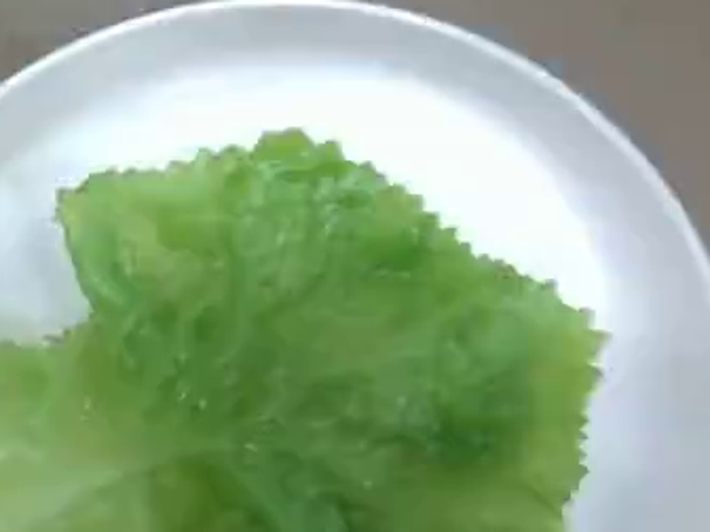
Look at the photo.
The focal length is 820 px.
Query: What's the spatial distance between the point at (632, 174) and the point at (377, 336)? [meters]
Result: 0.060 meters
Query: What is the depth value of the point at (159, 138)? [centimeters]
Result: 15.8 centimeters
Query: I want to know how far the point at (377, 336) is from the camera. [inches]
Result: 5.5 inches
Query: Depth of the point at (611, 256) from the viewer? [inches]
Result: 6.5 inches
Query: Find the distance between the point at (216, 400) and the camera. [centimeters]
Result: 13.9 centimeters
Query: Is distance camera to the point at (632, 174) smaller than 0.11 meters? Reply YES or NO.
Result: NO
